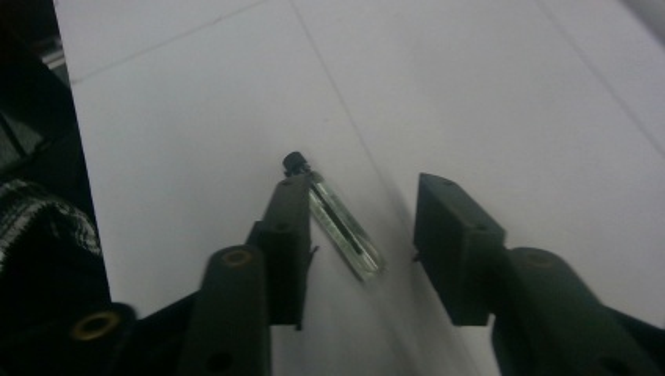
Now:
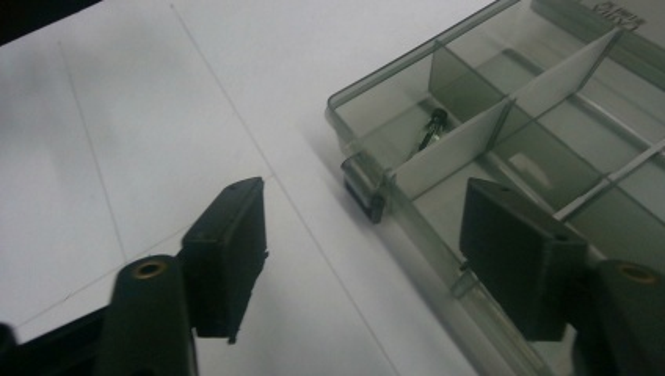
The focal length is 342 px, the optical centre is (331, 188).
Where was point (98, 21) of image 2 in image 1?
out of view
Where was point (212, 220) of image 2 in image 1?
on the gripper
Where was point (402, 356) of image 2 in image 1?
[637, 104]
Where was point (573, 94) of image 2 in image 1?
out of view
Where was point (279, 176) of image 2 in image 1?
out of view
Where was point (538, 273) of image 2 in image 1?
on the gripper
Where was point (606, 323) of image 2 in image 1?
on the gripper
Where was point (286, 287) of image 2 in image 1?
[490, 29]
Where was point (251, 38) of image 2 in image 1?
out of view
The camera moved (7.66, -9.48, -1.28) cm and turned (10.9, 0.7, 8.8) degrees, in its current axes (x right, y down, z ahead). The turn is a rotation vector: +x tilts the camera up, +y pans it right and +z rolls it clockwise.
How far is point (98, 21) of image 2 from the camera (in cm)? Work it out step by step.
Match in image 1: out of view, so can't triangulate
Depth ≈ 28.0 cm
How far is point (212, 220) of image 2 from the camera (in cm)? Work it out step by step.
Match in image 1: it moves with the camera, so can't triangulate
Depth ≈ 7.7 cm
